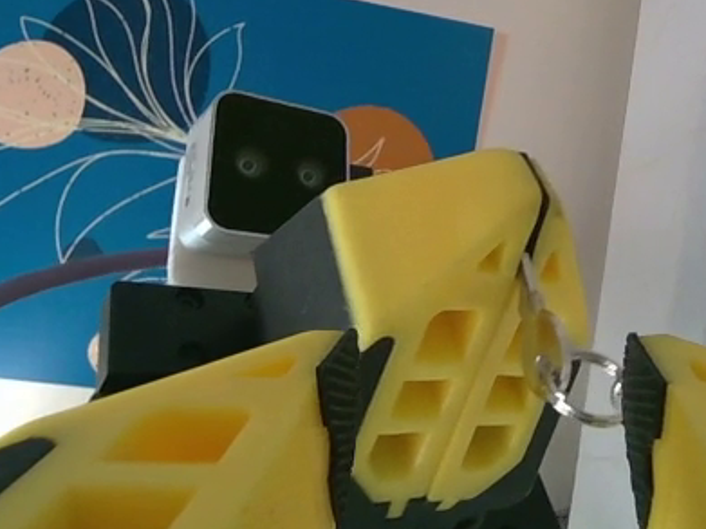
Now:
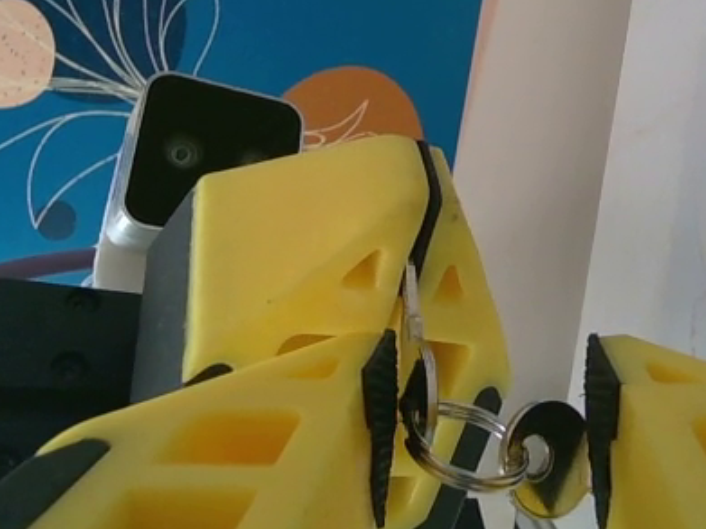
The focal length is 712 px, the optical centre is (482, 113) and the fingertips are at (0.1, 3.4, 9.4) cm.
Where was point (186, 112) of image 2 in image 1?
[252, 128]
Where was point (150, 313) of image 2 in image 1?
[279, 303]
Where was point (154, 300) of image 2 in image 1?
[282, 293]
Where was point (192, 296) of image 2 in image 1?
[349, 285]
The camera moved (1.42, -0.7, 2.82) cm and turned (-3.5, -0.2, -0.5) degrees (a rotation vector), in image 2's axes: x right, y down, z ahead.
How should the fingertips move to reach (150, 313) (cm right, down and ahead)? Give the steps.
Match in image 1: (279, 303)
Lens distortion: small
Corrected for the turn = (279, 303) rotated by (3.5, 0.2, 0.5) degrees = (283, 255)
Disparity in x = 283 - 150 = 133 px
Pixels from centre = 283 - 482 = -199 px
Depth = (focal length * move right - pixels from centre * move ahead) / disparity = (712 * 1.42 - (-199) * 2.82) / 133 = (1011.04 - (-561.18)) / 133 = 1572.22 / 133 = 11.8 cm
Right of the camera = (x - centre x) * depth / focal length = (150 - 482) * 11.8 / 712 = -5.5 cm
Down from the camera = (y - centre y) * depth / focal length = (313 - 113) * 11.8 / 712 = 3.3 cm
Offset = (right, down, depth) - fingertips = (-5.5, 3.3, 11.8) - (0.1, 3.4, 9.4) = (-5.6, -0.1, 2.4) cm
Between the fingers? no
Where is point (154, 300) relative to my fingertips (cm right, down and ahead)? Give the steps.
Match in image 1: (282, 293)
Lens distortion: small
Corrected for the turn = (282, 293) rotated by (3.5, 0.2, 0.5) degrees = (286, 246)
Disparity in x = 286 - 154 = 132 px
Pixels from centre = 286 - 482 = -196 px
Depth = (focal length * move right - pixels from centre * move ahead) / disparity = (712 * 1.42 - (-196) * 2.82) / 132 = (1011.04 - (-552.72)) / 132 = 1563.76 / 132 = 11.8 cm
Right of the camera = (x - centre x) * depth / focal length = (154 - 482) * 11.8 / 712 = -5.4 cm
Down from the camera = (y - centre y) * depth / focal length = (300 - 113) * 11.8 / 712 = 3.1 cm
Offset = (right, down, depth) - fingertips = (-5.4, 3.1, 11.8) - (0.1, 3.4, 9.4) = (-5.5, -0.3, 2.4) cm
Between the fingers? no
